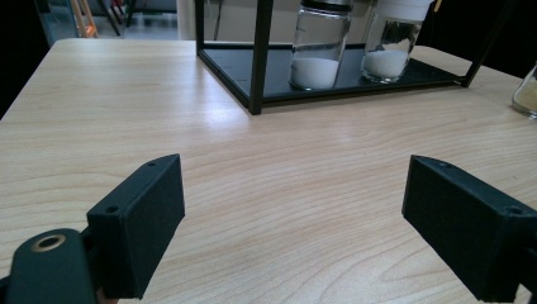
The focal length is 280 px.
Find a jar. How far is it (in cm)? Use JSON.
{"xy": [323, 22], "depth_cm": 27.9}
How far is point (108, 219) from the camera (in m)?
0.06
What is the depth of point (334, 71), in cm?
31.8
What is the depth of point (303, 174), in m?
0.21
